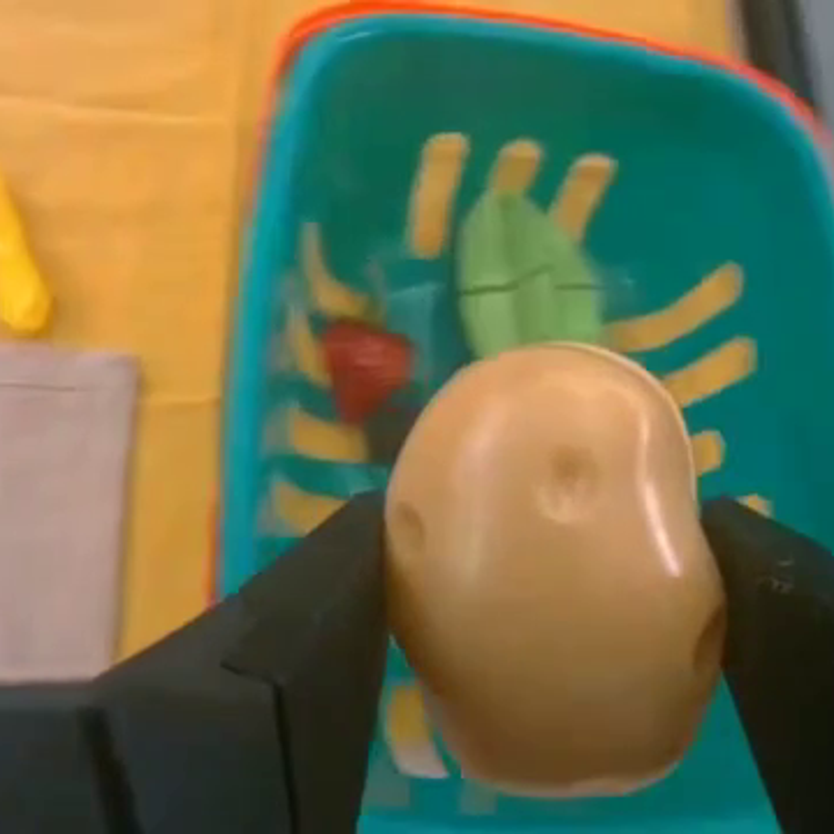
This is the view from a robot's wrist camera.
I need the distance from the fingertips to the tan potato located at (x=557, y=557). No need to be exact. Reply in plain English.
The fingertips are 0.02 m from the tan potato located at (x=557, y=557).
